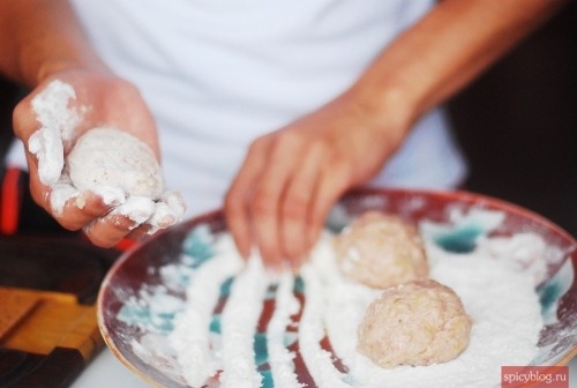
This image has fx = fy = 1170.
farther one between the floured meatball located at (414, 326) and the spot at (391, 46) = the spot at (391, 46)
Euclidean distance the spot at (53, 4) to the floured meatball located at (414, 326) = 35.9 centimeters
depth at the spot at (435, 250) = 79.5 centimeters
